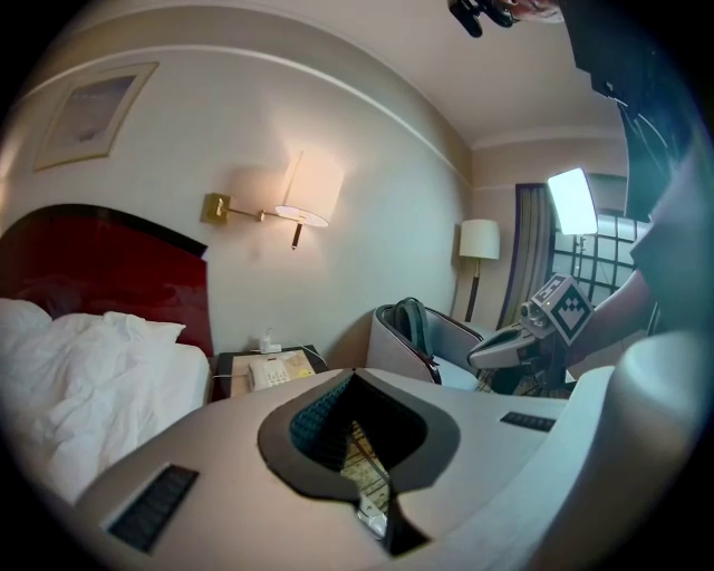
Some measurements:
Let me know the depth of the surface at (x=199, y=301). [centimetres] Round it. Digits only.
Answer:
60
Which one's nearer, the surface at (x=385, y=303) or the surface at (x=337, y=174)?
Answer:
surface at (x=337, y=174)
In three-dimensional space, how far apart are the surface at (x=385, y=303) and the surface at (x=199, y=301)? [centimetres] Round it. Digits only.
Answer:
114
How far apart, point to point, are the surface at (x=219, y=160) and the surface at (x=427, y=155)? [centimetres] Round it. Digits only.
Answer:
158
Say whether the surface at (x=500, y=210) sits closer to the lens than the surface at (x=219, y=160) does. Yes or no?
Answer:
no
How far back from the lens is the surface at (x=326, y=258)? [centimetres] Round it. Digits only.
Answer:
92
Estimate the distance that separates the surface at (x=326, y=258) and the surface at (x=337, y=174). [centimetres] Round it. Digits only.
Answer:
43
